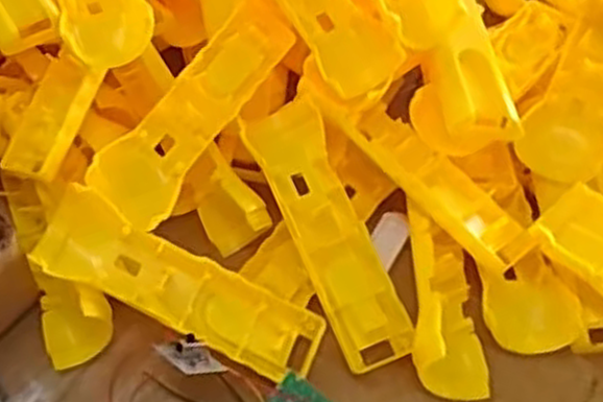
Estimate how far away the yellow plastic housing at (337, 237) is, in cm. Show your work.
Endpoints: (275, 112), (392, 361)
Actual size: about 16.1 cm
Size in the image = sqrt((392 - 275)^2 + (361 - 112)^2) = 275 px
Focal length: about 810 px
Depth = focal length * actual size / size in the image = 810 * 16.1 / 275 = 47.4 cm
